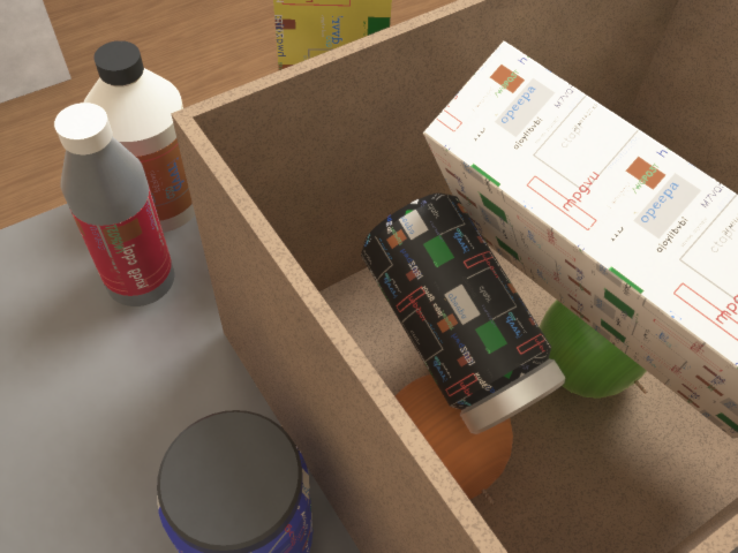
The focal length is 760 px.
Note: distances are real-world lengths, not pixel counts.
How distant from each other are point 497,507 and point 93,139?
1.112 feet

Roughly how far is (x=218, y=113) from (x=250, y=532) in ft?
0.689

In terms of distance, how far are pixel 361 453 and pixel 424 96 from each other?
9.17 inches

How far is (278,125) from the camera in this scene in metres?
0.418

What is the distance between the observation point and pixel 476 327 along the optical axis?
396 millimetres

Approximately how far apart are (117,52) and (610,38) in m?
0.347

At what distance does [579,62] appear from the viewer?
0.552 meters

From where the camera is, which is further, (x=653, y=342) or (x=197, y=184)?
(x=197, y=184)

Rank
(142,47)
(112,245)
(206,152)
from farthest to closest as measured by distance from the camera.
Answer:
1. (142,47)
2. (112,245)
3. (206,152)

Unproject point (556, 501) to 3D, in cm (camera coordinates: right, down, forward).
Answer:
(12.3, 14.7, 49.7)

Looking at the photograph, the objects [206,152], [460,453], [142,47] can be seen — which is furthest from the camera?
[142,47]

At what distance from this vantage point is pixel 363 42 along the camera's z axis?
16.36 inches

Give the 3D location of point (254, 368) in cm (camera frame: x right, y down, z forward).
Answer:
(-7.7, 6.2, 51.2)

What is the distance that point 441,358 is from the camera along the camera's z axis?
0.405 metres

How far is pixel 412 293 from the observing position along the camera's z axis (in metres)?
0.408

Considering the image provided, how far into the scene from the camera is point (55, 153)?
1582 millimetres

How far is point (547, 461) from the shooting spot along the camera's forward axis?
20.18 inches

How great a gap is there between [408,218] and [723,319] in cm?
16.6

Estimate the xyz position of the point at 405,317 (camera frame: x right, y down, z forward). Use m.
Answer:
(0.020, 0.022, 0.417)

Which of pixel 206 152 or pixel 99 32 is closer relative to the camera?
pixel 206 152

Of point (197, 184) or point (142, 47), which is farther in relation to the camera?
point (142, 47)

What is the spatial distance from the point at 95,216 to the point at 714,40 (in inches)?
17.81

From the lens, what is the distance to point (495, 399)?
393mm
